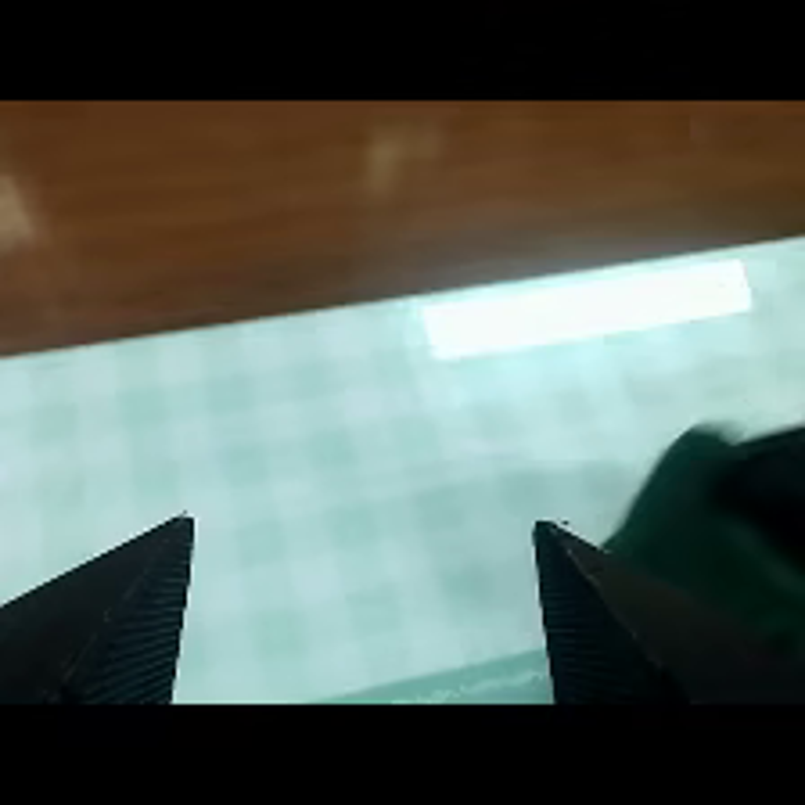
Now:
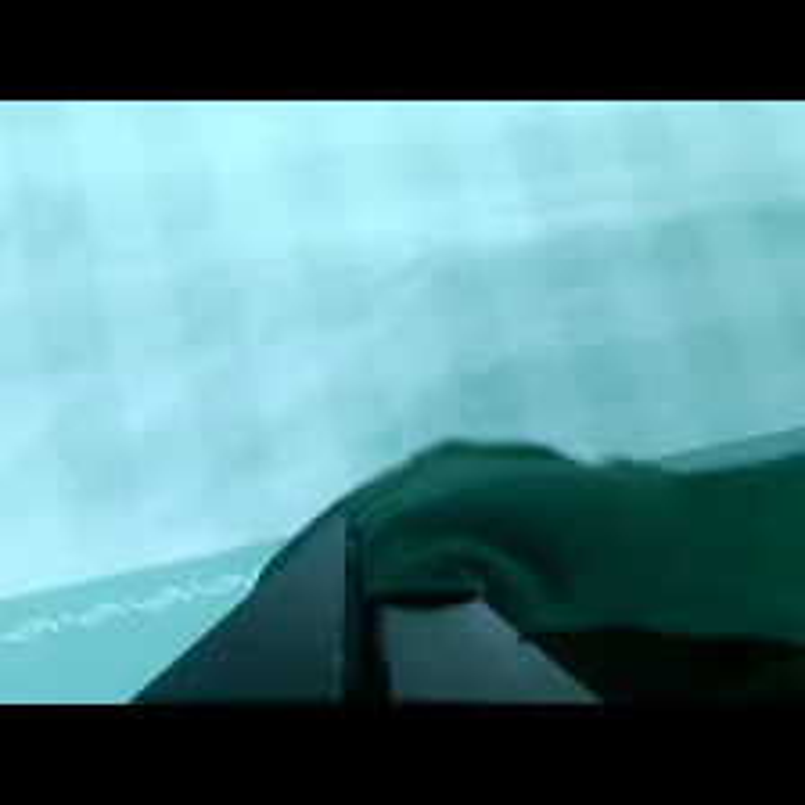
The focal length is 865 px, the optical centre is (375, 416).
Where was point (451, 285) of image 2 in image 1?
[356, 529]
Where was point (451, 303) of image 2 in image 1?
[356, 542]
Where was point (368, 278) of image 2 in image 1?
[293, 527]
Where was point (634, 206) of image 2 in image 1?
[499, 465]
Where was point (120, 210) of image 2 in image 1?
[117, 490]
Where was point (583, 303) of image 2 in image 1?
[461, 537]
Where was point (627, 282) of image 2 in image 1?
[495, 520]
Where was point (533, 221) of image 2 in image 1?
[420, 480]
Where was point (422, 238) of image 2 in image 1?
[335, 497]
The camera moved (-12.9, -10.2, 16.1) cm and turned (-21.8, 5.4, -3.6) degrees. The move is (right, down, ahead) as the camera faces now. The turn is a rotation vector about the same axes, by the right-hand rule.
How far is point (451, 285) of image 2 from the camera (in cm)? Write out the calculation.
Match in image 1: (356, 529)
Lens distortion: small
Without the rotation = (356, 529) rotated by (21.8, -5.4, 3.6) degrees = (275, 190)
Parallax in x = 275 - 451 = -176 px
Pixels from centre = 275 - 375 = -100 px
Depth = (focal length × move right - pixels from centre × move ahead) / parallax = (865 × (-12.9) - (-100) × 16.1) / (-176) = (-11158.5 - (-1610)) / (-176) = -9548.5 / (-176) = 54.3 cm
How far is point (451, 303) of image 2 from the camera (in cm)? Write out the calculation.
Match in image 1: (356, 542)
Lens distortion: small
Without the rotation = (356, 542) rotated by (21.8, -5.4, 3.6) degrees = (275, 204)
Parallax in x = 275 - 451 = -176 px
Pixels from centre = 275 - 375 = -100 px
Depth = (focal length × move right - pixels from centre × move ahead) / parallax = (865 × (-12.9) - (-100) × 16.1) / (-176) = (-11158.5 - (-1610)) / (-176) = -9548.5 / (-176) = 54.3 cm
